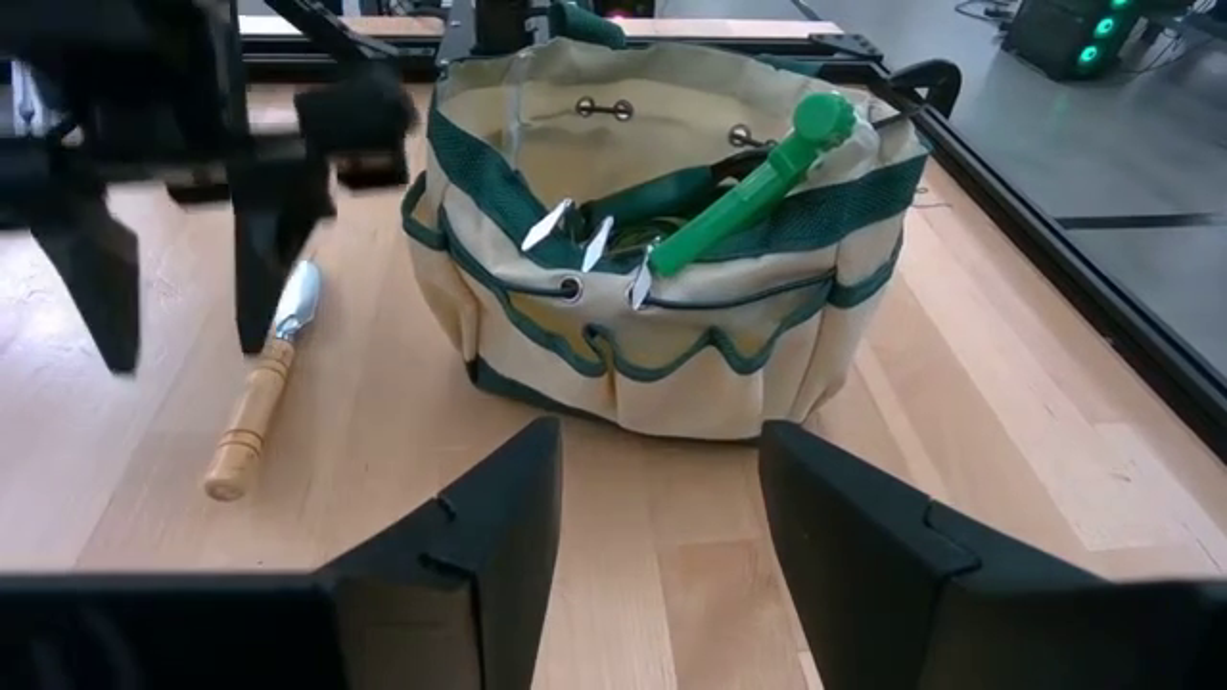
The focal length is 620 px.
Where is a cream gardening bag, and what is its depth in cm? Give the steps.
Position in the image: (710, 363)
Edges: (427, 171), (878, 297)
Apparent size = √((878 − 427)² + (297 − 171)²) = 468 px
True size ≈ 17.5 cm
Depth = focal length × true size ÷ apparent size = 620 × 17.5 ÷ 468 = 23.2 cm
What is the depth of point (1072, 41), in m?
2.856
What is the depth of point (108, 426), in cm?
29.2
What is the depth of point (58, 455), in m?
0.279
